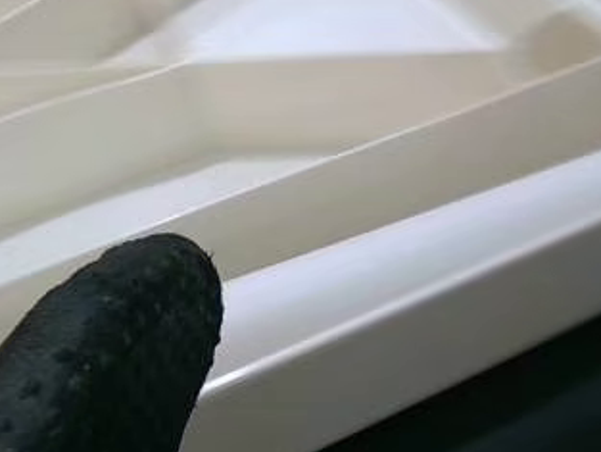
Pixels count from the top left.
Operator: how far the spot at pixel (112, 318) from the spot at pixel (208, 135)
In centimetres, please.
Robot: Roughly 17.8 centimetres.
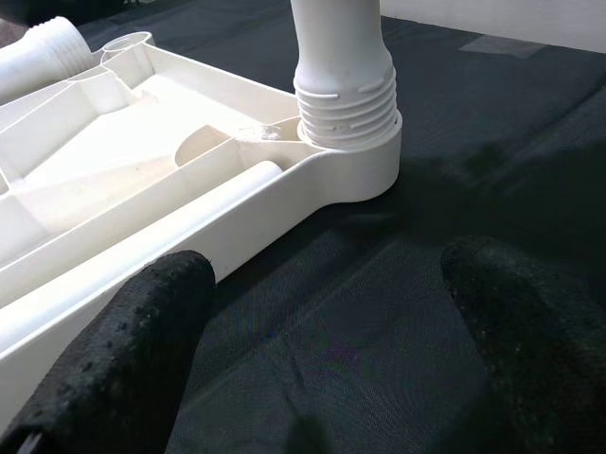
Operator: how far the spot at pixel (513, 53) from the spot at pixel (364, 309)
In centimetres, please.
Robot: Roughly 30.3 centimetres.
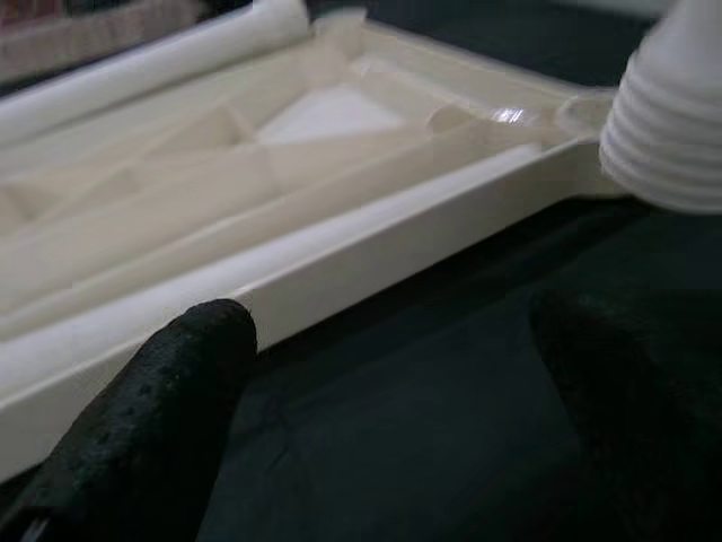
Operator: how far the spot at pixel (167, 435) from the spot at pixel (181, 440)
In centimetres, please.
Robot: Roughly 0.4 centimetres.
